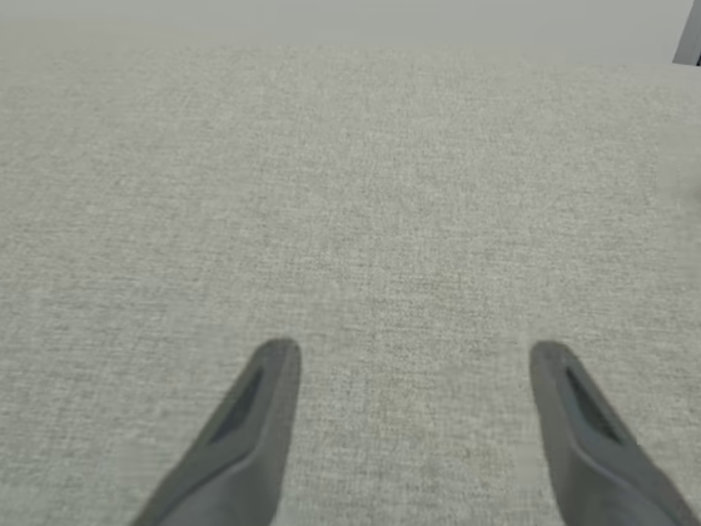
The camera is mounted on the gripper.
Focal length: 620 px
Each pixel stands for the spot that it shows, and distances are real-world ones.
> What's the as-the-crow-flies distance from the spot at pixel x=112, y=491 to the spot at pixel x=149, y=6?
705 mm.
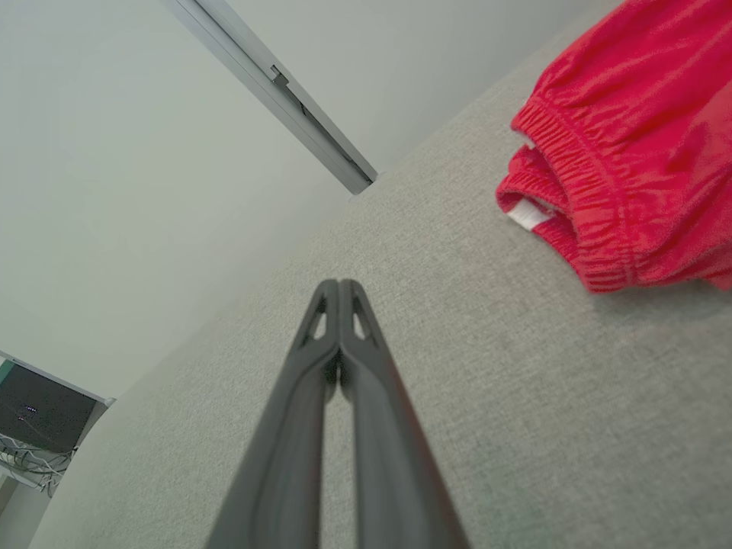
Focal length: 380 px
> What's the as-the-crow-flies distance from the spot at pixel x=152, y=296 to the spot at pixel x=4, y=75?
474 mm.
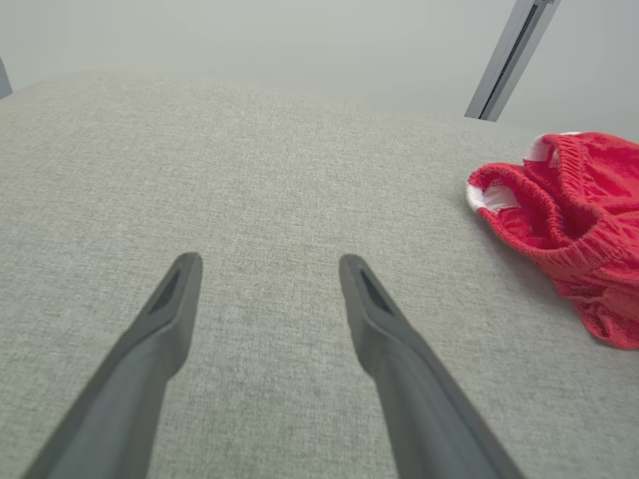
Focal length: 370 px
> What's the as-the-crow-flies distance from the spot at pixel x=288, y=42 to the spot at pixel x=483, y=306?
620 mm.
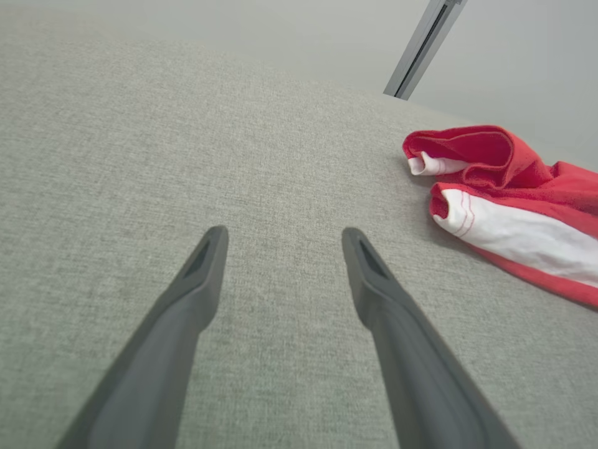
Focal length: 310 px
> What's the as-the-crow-flies distance from the spot at pixel x=20, y=367 to the spot at pixel x=457, y=226?
205 mm.
